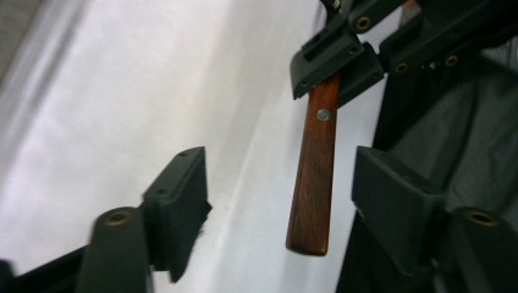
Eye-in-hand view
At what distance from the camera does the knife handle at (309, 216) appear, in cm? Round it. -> The knife handle at (309, 216) sits about 10cm away.
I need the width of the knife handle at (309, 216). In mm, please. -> About 14mm.
